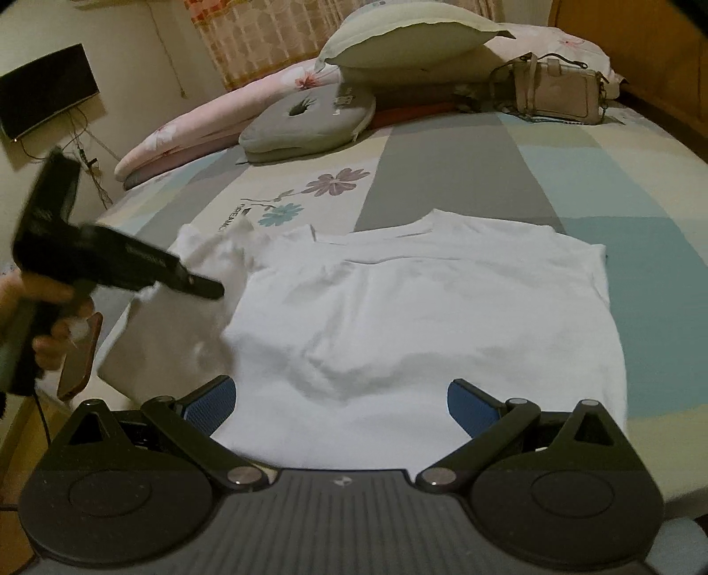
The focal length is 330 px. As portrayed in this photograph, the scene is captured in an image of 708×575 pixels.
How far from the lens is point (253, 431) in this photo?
225 millimetres

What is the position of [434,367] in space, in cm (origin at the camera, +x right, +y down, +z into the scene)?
(6.3, 4.5, 21.6)

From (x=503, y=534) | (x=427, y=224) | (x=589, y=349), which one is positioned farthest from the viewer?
(x=427, y=224)

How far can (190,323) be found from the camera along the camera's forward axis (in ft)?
0.879

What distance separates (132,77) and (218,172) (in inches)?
74.78

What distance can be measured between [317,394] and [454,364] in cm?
9.9

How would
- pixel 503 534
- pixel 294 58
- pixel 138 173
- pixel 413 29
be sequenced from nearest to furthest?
pixel 503 534 → pixel 413 29 → pixel 138 173 → pixel 294 58

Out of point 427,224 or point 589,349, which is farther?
point 427,224

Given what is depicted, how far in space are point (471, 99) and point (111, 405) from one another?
2.852 feet

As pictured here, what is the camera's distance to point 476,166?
1.423 feet

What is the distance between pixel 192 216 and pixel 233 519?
0.666 meters

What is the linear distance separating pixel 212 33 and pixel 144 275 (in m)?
2.856

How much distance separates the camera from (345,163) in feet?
1.878

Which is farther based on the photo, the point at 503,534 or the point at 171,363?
the point at 171,363

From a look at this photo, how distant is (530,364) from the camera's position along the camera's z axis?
0.191 meters

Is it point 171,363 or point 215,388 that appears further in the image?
point 171,363

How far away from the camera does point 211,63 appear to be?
2.056m

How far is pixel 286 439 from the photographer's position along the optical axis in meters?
0.213

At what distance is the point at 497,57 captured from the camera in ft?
1.931

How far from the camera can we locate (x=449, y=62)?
24.64 inches

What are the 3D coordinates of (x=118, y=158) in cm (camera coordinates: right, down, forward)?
(-145.7, -93.7, 163.0)

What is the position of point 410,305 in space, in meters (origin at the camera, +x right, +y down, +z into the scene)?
(0.055, 0.003, 0.262)

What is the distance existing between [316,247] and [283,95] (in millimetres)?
702
